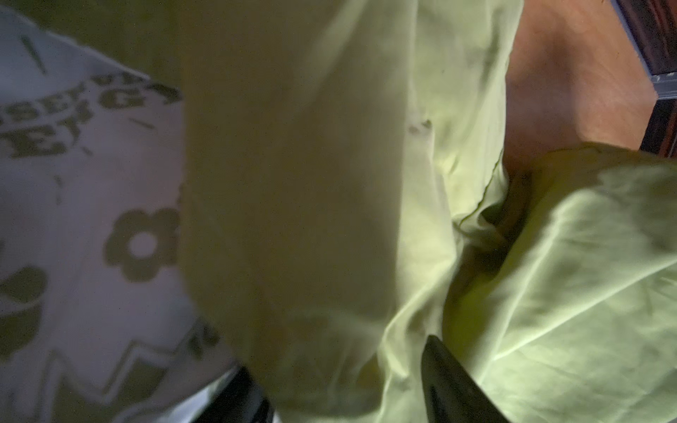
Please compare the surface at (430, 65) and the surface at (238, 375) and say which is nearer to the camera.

the surface at (238, 375)

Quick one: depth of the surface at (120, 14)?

7.5 centimetres

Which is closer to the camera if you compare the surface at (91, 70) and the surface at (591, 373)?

the surface at (91, 70)

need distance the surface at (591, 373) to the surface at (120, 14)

34.2 centimetres

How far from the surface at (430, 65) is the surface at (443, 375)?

10.5 centimetres

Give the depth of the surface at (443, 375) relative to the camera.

7.5 centimetres

